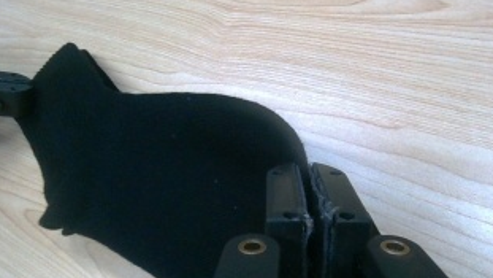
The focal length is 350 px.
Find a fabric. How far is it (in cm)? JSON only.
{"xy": [156, 161], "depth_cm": 21.4}
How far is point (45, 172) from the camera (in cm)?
23.4
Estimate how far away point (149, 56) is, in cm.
26.1
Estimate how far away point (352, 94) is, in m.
0.206
